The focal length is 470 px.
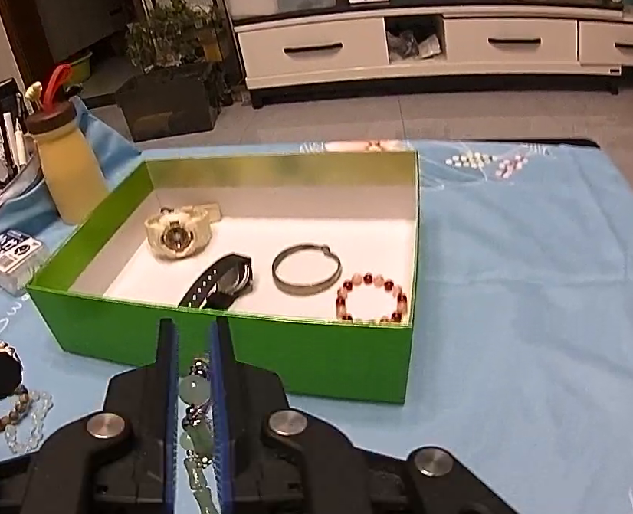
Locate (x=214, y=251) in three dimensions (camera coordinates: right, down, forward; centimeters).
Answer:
(-9.6, -0.5, 43.8)

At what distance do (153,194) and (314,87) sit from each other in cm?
157.2

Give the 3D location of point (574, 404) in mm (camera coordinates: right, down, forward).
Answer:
(176, 97, 268)

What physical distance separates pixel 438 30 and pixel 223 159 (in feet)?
5.333

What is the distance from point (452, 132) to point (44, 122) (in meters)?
1.422

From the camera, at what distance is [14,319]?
1.242 feet

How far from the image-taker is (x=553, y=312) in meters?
0.331

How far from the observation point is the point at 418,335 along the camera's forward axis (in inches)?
13.21

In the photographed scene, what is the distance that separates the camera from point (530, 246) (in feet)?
1.297

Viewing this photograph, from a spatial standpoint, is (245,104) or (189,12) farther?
(245,104)

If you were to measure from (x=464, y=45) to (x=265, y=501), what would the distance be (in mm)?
1918

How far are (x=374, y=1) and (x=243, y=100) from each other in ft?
2.452

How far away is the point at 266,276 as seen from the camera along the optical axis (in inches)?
15.83

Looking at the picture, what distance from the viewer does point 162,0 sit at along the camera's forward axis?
1.905 meters

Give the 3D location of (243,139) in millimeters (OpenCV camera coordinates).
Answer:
(-269, -444, 1728)

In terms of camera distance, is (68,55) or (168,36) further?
(68,55)

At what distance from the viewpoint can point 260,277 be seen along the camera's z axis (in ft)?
1.315

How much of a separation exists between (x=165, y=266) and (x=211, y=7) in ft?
5.978

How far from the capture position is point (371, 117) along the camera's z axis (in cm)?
175.2

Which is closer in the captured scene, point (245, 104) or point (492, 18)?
point (492, 18)

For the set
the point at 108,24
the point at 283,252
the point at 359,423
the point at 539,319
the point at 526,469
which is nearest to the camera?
the point at 526,469

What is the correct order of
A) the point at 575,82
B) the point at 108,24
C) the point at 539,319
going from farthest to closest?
the point at 108,24 → the point at 575,82 → the point at 539,319

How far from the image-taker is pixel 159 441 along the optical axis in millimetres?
75
